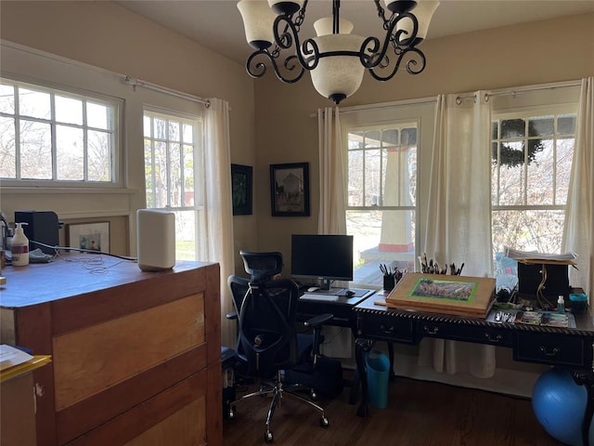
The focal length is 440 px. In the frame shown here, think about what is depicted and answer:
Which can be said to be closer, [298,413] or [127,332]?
[127,332]

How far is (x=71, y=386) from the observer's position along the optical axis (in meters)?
0.94

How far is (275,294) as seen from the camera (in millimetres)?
2707

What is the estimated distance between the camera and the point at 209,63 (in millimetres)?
3607

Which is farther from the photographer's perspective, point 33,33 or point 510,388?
point 510,388

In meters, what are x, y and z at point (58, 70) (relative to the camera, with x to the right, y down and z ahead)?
(-1.33, -0.85, 2.42)

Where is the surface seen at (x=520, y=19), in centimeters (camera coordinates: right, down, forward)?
(157, -144, 307)

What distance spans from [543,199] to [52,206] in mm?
3246

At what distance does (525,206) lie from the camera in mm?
3227

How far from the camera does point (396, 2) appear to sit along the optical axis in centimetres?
152

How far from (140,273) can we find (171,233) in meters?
0.14

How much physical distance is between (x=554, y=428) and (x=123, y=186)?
3.02 metres

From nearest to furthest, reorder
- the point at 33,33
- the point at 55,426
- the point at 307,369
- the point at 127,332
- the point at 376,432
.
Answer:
the point at 55,426 → the point at 127,332 → the point at 33,33 → the point at 376,432 → the point at 307,369

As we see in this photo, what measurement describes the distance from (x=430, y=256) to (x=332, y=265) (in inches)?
30.2

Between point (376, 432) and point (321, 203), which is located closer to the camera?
point (376, 432)

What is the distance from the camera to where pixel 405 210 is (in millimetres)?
3641

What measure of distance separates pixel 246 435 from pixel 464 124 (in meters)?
2.67

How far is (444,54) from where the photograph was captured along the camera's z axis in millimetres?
3385

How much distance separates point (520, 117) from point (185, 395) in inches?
121

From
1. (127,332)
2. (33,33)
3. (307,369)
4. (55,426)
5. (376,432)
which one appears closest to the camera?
(55,426)

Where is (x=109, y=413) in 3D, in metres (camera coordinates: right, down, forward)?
(-0.44, 0.44, 1.02)

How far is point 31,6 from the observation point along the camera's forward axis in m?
2.28

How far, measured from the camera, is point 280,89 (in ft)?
13.3
